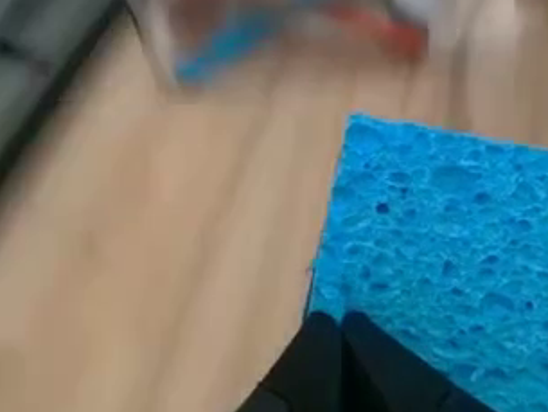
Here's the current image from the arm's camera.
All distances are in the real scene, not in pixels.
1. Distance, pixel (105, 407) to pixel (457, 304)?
210 mm
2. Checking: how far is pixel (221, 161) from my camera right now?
362 mm
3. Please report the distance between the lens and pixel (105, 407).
265 mm
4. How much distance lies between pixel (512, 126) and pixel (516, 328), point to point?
305 mm
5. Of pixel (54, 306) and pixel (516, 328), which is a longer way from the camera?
pixel (54, 306)
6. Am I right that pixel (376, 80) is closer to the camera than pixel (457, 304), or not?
no
